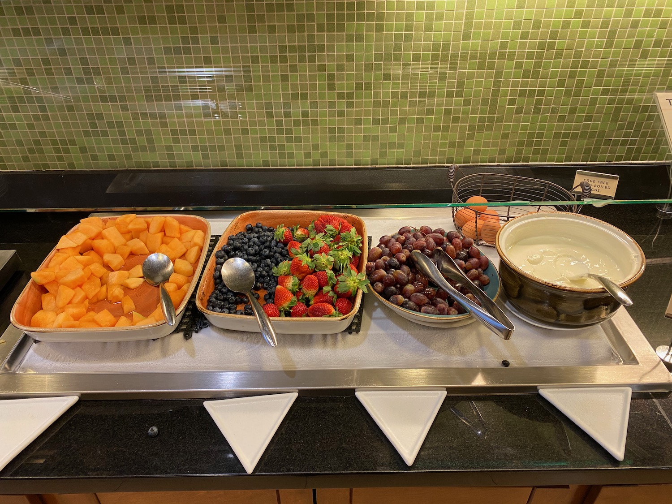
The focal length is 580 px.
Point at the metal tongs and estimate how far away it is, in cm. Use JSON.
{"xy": [470, 306], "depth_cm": 93.1}
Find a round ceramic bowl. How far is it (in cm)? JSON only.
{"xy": [559, 295], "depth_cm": 95.1}
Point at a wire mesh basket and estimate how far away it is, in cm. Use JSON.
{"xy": [503, 191], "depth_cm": 117.1}
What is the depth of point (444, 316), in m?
0.970
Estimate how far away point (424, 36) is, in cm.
134.1
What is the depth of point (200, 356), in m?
0.987
